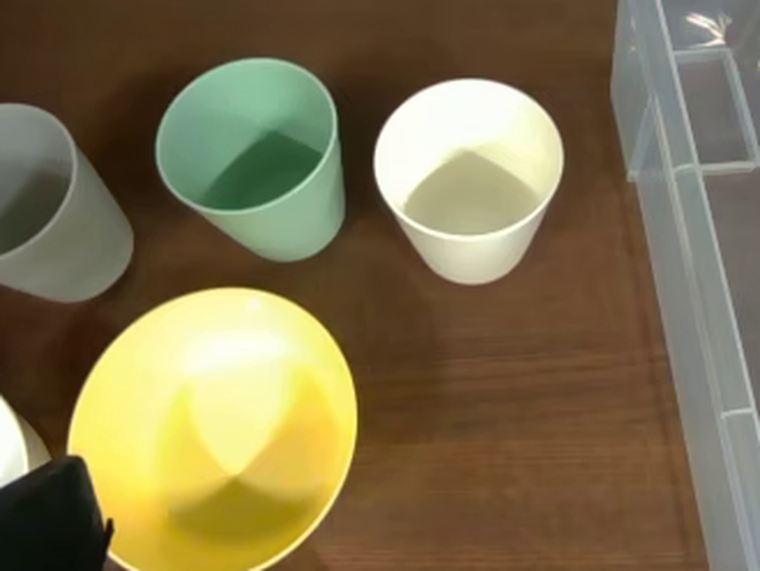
Question: gap between jaw tips and the yellow bowl seen at column 215, row 410, in centimetres?
Answer: 28.5 centimetres

Question: how far till the fingertips are even with the grey plastic cup seen at column 10, row 215
Report lengths in centimetres.
Answer: 25.5 centimetres

Question: lateral delta fingertips to the grey plastic cup seen at column 10, row 215
Report lengths in centimetres.
Answer: left by 22.1 centimetres

